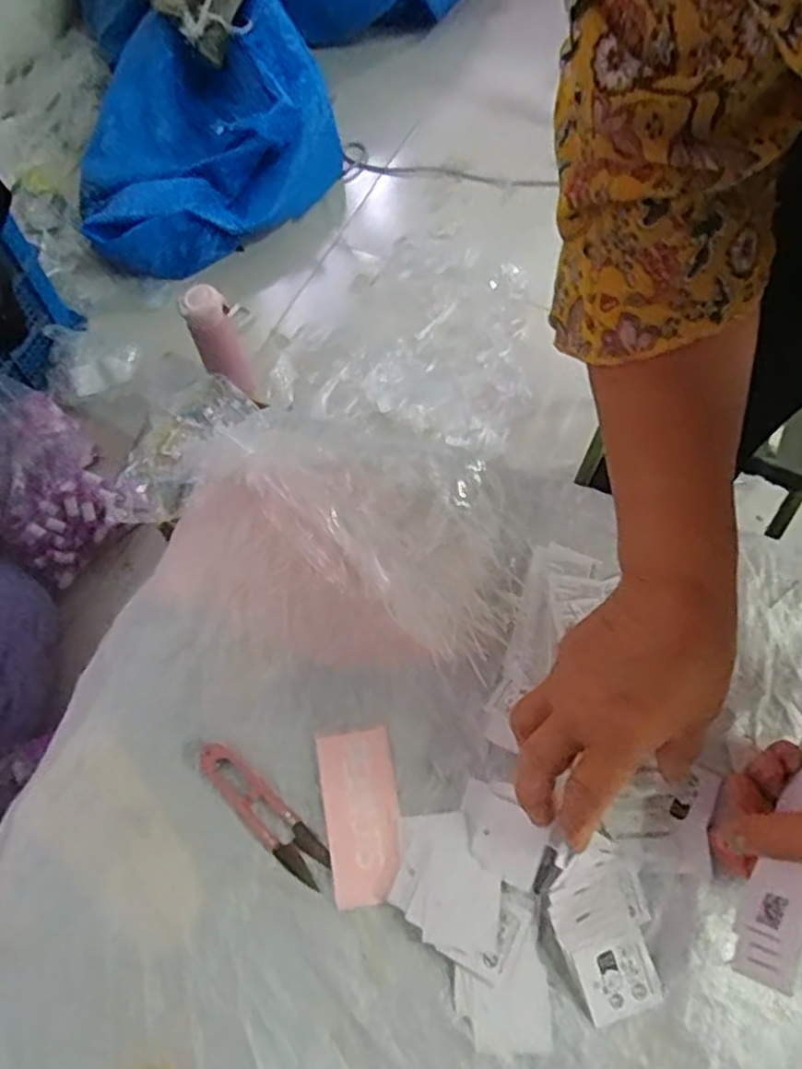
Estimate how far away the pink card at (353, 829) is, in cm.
41.7
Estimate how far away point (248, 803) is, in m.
0.410
